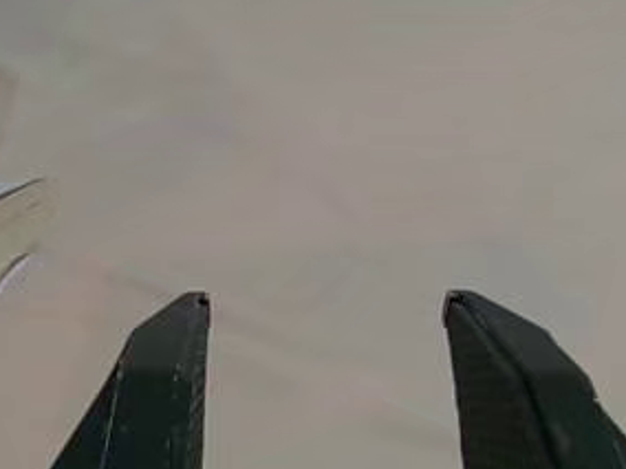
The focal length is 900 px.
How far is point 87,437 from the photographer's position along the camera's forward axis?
0.260 feet

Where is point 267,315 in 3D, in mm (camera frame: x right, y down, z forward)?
(-26, 45, 496)

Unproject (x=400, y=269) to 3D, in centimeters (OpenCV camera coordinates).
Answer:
(5.0, 2.1, 53.2)

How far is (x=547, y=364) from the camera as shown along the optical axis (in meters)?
0.091

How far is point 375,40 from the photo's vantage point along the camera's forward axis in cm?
80.8

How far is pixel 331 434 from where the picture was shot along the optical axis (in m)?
0.425

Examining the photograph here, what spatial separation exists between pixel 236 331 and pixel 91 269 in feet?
0.351

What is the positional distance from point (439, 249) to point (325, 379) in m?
0.133

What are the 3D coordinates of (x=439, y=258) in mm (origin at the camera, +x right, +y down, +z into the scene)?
(75, 14, 542)

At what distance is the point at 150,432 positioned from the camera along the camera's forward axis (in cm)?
7.9

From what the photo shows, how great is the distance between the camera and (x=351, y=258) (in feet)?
1.776

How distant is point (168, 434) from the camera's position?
0.078 m

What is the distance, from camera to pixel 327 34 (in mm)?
820

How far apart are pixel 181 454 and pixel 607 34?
81.6cm

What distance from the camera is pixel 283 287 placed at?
0.518m

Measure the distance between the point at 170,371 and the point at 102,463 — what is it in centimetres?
1.2
